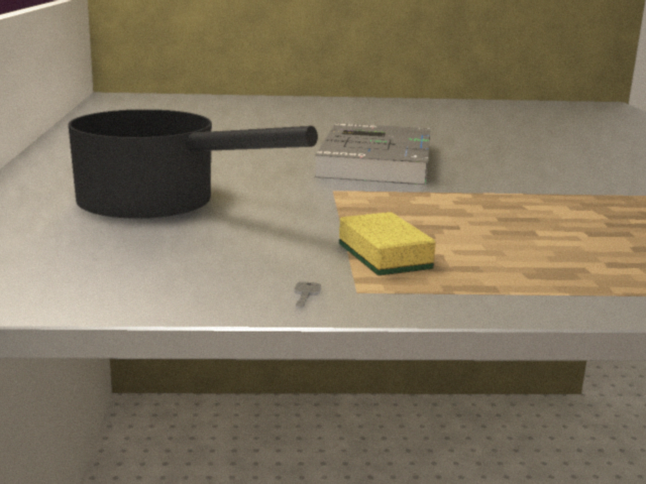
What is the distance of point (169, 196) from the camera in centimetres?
93.4

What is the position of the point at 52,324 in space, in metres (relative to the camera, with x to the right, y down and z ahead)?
(-0.223, 0.068, 0.666)

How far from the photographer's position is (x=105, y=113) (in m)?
1.030

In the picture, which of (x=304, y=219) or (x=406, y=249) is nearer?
(x=406, y=249)

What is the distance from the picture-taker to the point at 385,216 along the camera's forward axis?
0.869m

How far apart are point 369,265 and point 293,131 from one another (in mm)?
163

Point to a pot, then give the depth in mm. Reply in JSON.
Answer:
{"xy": [158, 161], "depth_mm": 914}

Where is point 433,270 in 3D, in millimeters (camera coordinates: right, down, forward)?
(109, 28, 808)

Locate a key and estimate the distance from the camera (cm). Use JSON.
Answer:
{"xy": [306, 291], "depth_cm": 74.0}

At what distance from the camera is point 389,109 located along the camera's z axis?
1624mm

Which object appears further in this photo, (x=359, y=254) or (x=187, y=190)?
(x=187, y=190)

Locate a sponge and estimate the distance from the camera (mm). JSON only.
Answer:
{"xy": [387, 243], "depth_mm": 788}

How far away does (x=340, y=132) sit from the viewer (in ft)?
4.113

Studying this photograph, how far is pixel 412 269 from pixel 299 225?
17.6 centimetres

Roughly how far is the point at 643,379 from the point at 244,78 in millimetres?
1280

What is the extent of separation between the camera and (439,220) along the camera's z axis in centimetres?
96.1

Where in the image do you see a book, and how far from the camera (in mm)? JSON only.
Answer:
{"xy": [374, 153], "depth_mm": 1130}

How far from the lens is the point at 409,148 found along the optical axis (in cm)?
116.5

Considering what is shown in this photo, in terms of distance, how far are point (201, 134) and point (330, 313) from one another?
314 millimetres

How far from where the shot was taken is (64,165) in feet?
3.737
